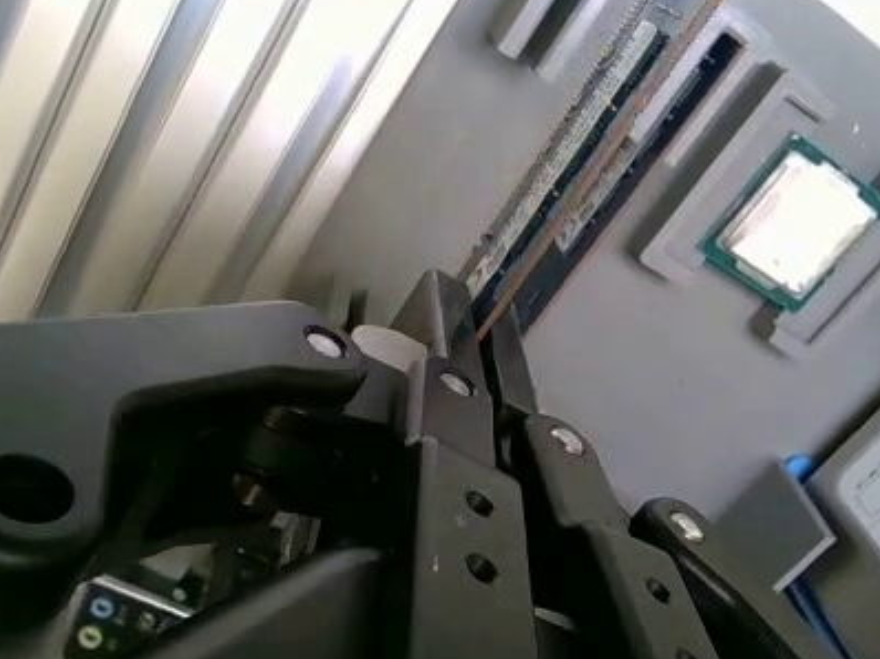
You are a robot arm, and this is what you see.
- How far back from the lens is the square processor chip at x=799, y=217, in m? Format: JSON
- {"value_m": 0.226}
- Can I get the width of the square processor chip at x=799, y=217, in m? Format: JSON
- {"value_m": 0.037}
